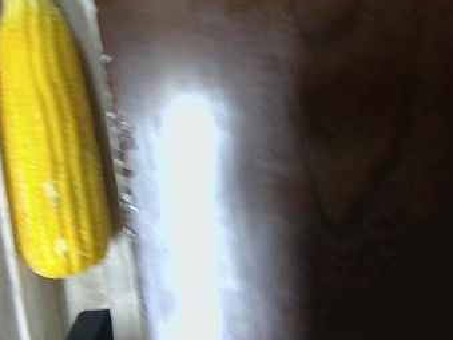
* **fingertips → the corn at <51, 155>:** 22.0 cm
